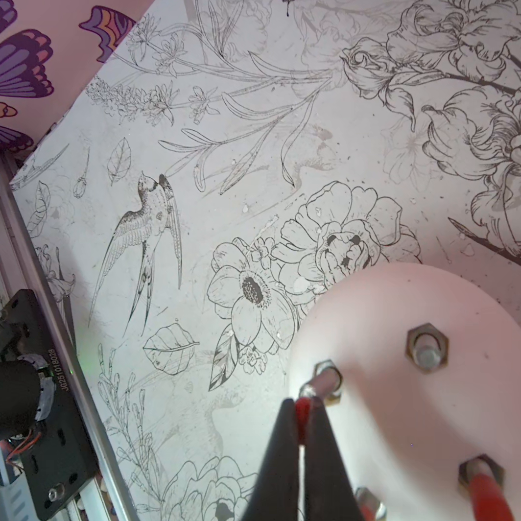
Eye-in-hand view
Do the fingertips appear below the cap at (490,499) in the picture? No.
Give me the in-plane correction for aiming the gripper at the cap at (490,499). Right: 2.1 inches, down: 0.6 inches.
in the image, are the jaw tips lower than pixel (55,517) No.
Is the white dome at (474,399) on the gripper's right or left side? Right.
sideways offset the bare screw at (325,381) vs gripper Right: 0.3 inches.
